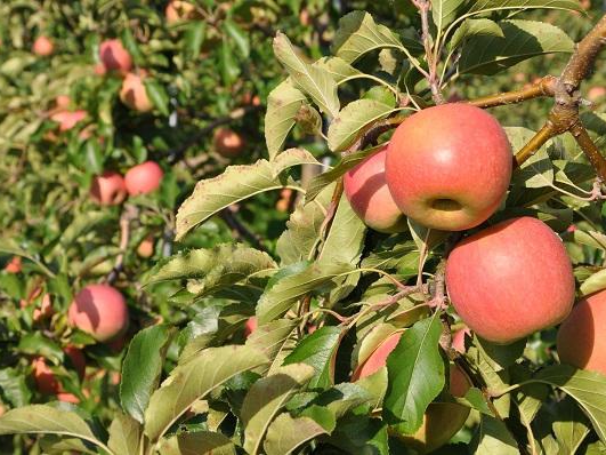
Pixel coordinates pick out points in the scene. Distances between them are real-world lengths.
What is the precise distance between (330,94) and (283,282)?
0.90ft

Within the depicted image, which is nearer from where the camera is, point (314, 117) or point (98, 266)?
point (314, 117)

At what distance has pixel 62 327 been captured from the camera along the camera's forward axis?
2031mm

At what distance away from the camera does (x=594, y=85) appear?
4.88 meters

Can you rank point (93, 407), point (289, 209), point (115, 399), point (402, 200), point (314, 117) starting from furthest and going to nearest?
1. point (289, 209)
2. point (115, 399)
3. point (93, 407)
4. point (314, 117)
5. point (402, 200)

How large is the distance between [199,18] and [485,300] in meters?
2.23

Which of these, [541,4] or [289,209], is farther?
[289,209]

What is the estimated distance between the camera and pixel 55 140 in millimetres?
2871

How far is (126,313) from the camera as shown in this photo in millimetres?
2224

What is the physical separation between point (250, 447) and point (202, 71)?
2.96 m

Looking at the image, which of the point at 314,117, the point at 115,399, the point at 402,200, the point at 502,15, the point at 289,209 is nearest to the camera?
the point at 402,200

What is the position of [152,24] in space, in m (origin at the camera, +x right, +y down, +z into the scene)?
(-0.58, -0.78, 2.92)

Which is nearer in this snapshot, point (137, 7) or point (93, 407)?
point (93, 407)

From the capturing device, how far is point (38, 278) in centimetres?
211

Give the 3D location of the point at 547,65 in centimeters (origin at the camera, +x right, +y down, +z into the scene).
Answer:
(216, -143, 668)

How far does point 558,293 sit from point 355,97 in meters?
1.67

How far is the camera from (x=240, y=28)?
103 inches

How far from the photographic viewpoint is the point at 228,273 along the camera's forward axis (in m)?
1.03

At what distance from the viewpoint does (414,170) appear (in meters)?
0.85

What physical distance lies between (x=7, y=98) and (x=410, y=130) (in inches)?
117

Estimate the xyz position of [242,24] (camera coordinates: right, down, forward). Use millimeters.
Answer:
(-233, -781, 2939)

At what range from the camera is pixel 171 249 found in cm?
252

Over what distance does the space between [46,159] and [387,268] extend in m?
2.44
